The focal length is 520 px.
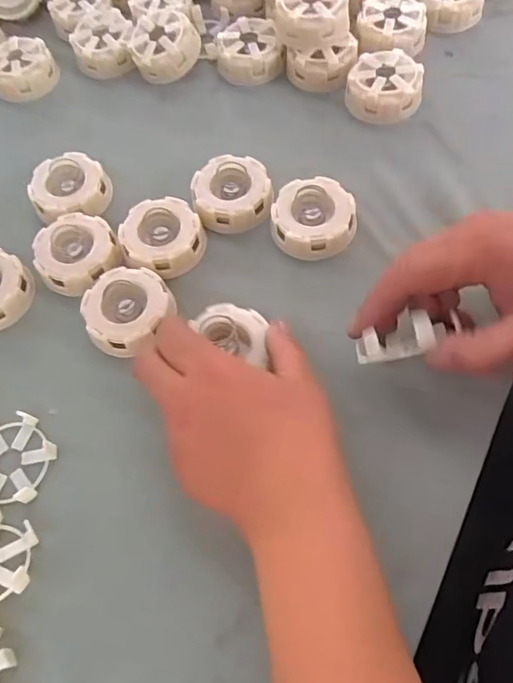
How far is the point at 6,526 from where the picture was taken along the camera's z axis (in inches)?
12.27

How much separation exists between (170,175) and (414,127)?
205mm

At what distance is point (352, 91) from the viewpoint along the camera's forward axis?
0.429 meters

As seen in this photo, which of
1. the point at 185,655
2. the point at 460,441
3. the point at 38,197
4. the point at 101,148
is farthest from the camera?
the point at 101,148

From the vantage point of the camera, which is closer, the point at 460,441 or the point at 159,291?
the point at 460,441

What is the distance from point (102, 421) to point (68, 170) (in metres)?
0.203

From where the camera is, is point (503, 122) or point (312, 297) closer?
point (312, 297)

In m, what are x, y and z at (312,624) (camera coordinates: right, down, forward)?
(0.026, 0.131, 0.242)

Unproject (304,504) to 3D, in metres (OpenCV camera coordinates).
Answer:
(0.024, 0.081, 0.259)

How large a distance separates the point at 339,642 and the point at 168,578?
0.350 ft

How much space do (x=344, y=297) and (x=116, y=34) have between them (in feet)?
1.095

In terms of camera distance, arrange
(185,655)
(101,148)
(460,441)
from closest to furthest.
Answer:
(185,655), (460,441), (101,148)

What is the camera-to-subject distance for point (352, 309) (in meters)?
0.357

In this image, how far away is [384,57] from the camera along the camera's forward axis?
0.435 meters

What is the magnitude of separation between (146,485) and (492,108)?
1.325 feet

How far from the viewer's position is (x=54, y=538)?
0.310m

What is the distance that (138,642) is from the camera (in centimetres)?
28.2

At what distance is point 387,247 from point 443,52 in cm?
22.0

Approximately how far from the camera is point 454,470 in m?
0.311

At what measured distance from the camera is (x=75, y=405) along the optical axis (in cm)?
34.6

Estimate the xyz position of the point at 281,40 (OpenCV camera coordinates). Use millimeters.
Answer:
(21, -259, 450)

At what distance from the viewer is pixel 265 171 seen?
40.6 cm
